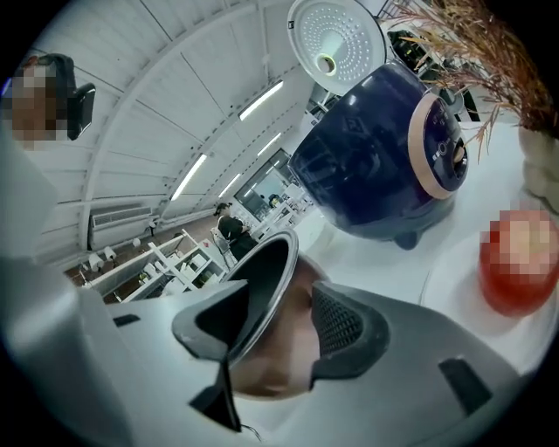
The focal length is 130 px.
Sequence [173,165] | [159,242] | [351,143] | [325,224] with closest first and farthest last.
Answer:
1. [351,143]
2. [325,224]
3. [173,165]
4. [159,242]

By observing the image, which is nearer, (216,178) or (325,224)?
(325,224)

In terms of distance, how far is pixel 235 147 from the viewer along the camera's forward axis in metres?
3.575

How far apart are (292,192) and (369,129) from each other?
412.0 centimetres

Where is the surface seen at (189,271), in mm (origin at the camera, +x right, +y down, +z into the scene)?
(-1665, 1014, 2093)

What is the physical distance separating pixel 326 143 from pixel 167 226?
404.5 cm

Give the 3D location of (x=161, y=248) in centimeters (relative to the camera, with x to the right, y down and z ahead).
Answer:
(-217.3, 56.3, 192.1)

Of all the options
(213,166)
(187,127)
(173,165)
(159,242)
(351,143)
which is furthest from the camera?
(213,166)

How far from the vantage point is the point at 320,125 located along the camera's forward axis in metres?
0.122

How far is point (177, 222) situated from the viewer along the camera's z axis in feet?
10.534

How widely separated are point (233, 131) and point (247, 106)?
101.1 centimetres

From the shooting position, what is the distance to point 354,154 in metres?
0.119

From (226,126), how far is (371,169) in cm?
313.2

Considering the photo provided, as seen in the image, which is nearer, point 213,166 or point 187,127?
point 187,127

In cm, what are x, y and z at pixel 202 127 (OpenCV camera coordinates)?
(-144.9, -170.6, 199.5)

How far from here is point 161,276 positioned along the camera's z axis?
1607 mm

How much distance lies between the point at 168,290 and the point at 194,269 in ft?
2.696

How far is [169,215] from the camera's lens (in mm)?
3266

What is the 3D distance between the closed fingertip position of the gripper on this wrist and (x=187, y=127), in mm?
2742

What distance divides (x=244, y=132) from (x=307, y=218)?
3712 mm

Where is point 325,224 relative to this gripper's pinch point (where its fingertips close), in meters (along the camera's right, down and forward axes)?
(0.141, -0.033, 0.260)

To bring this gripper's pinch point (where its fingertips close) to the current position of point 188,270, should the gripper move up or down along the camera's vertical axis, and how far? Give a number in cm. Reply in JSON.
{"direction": "down", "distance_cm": 92.5}

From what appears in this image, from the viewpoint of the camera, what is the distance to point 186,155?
2239mm

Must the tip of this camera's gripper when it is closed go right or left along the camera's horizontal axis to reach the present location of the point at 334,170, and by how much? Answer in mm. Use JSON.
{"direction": "right", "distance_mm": 75}

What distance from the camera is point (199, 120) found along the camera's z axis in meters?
1.806

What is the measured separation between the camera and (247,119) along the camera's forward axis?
2.841 meters

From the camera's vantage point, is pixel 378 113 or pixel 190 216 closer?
pixel 378 113
